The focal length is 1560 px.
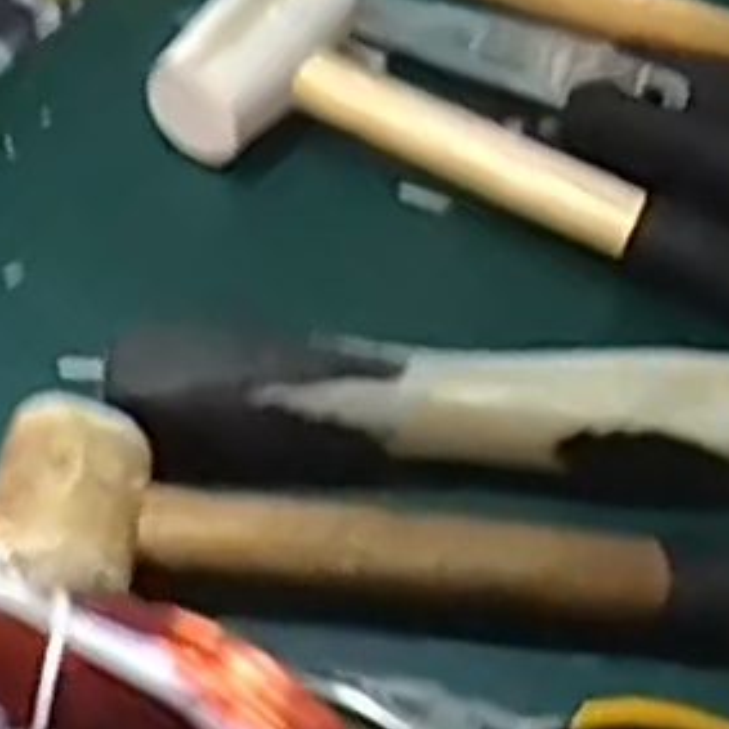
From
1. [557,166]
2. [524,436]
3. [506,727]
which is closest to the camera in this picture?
[506,727]

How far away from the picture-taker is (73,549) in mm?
395

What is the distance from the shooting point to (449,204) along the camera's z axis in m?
0.539

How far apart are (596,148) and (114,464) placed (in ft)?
0.723

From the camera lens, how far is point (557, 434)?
449 millimetres

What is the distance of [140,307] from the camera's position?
51.8 centimetres

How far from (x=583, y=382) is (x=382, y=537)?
0.080 meters

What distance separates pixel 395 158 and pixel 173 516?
172 millimetres

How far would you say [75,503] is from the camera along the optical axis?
1.320ft

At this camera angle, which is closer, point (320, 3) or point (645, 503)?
point (645, 503)

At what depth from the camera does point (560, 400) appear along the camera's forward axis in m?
0.451

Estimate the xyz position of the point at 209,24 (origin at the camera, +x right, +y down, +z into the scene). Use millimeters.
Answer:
(-53, -117, 526)

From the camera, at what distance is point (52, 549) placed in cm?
39.4

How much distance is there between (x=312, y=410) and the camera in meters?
0.443

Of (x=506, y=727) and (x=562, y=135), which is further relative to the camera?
(x=562, y=135)

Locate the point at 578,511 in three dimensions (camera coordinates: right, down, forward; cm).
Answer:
(6.2, 4.3, 46.5)

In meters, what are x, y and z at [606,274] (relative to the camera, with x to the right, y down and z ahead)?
(0.079, -0.030, 0.513)

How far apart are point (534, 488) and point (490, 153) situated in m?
0.124

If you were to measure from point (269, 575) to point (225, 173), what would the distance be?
182mm

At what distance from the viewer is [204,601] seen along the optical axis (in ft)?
1.394

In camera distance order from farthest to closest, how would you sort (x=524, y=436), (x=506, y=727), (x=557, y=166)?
(x=557, y=166) > (x=524, y=436) > (x=506, y=727)

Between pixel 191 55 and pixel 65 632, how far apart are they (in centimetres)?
32.8
